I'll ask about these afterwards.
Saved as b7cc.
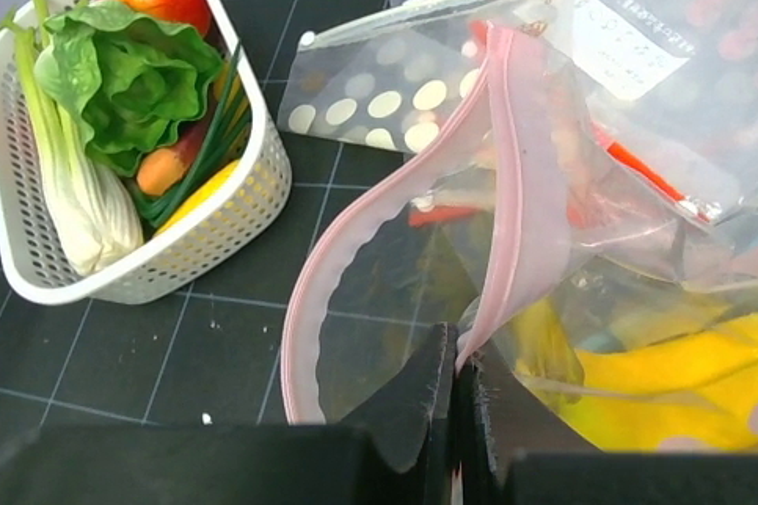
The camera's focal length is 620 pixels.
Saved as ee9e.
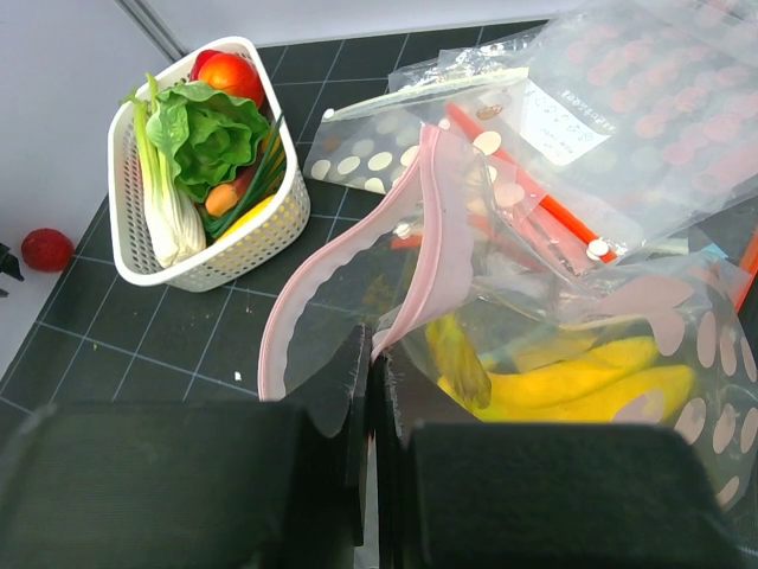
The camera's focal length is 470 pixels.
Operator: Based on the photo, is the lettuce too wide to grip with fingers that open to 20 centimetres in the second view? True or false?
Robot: false
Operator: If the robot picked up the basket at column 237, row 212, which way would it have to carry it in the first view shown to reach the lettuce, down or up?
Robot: up
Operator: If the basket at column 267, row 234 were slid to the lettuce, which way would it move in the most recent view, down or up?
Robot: up
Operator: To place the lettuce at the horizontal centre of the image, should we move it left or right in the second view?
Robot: right
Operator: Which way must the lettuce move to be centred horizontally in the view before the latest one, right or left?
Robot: right
